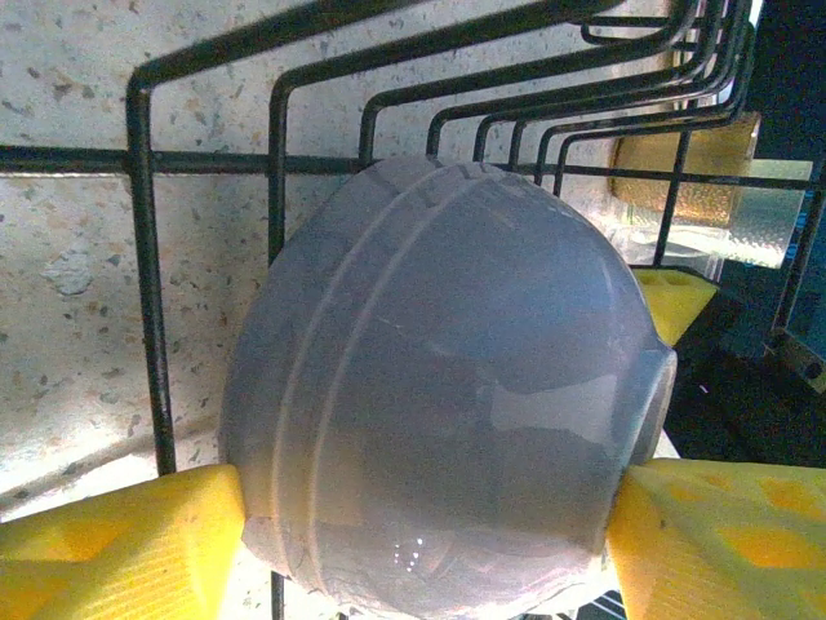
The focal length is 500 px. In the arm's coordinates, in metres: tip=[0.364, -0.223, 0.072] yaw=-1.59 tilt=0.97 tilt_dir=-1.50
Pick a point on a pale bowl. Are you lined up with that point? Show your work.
Pale bowl: at (438, 388)
Where the gripper would land if lowered straight down: (419, 494)
Error right in the image ≈ -0.001 m
Error up in the image ≈ 0.026 m
Image right, in the arm's axes = (cos(yaw), sin(yaw)) = (cos(-1.59), sin(-1.59)) = (-0.019, -1.000)
Image up, in the arm's axes = (-sin(yaw), cos(yaw)) = (1.000, -0.019)
Move = error right × image right + error up × image up = -0.001 × (-0.019, -1.000) + 0.026 × (1.000, -0.019) = (0.026, 0.001) m
Goal = tip + move = (0.364, -0.223) + (0.026, 0.001) = (0.390, -0.222) m
Distance to move = √(0.026² + 0.001²) = 0.026 m
Lined up (within 0.02 m)? 0.026 ≥ 0.02, so no
